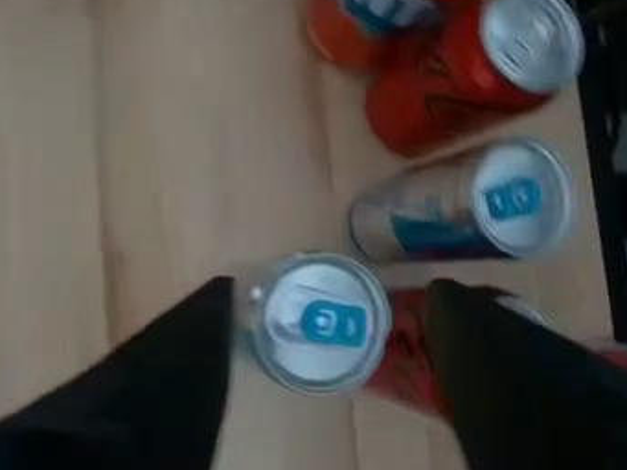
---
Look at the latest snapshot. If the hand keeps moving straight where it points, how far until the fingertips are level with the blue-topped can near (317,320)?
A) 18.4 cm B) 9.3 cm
B
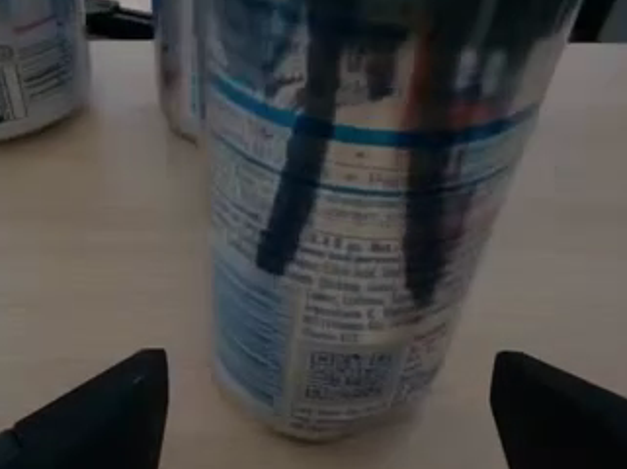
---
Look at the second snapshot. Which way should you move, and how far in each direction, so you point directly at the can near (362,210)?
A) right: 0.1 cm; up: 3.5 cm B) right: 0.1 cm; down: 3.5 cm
A
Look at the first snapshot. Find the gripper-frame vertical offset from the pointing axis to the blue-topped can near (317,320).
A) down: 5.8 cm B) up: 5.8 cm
A
